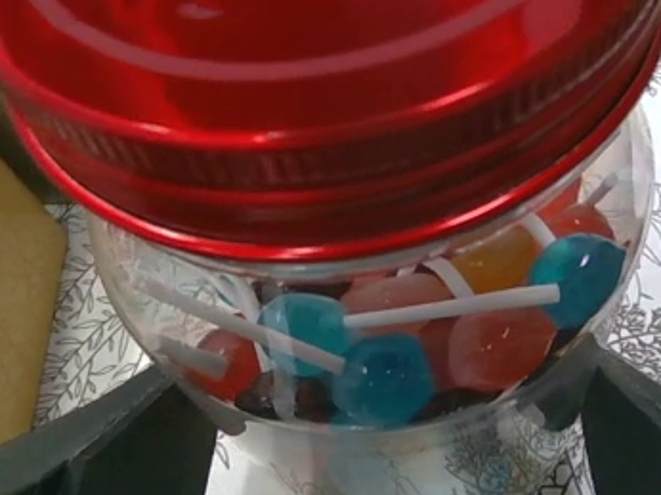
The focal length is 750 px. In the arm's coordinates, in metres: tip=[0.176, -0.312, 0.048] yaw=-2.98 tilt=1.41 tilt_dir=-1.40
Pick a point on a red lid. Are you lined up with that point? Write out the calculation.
Red lid: pixel (283, 33)
Going straight down, the gripper lands at: (400, 361)
Error right in the image ~ 0.001 m
Error up in the image ~ -0.019 m, ignoring height (the point only appears above the landing spot because of the viewpoint)
Image right, in the arm's axes = (cos(yaw), sin(yaw)) = (cos(-2.98), sin(-2.98)) = (-0.987, -0.161)
Image up, in the arm's axes = (-sin(yaw), cos(yaw)) = (0.161, -0.987)
Move = error right * image right + error up * image up = 0.001 * (-0.987, -0.161) + (-0.019) * (0.161, -0.987) = (-0.004, 0.019) m
Goal = tip + move = (0.176, -0.312) + (-0.004, 0.019) = (0.172, -0.293) m
Length of the move = sqrt((-0.004)**2 + 0.019**2) = 0.019 m
Lined up (within 0.02 m)? 0.019 < 0.02, so yes
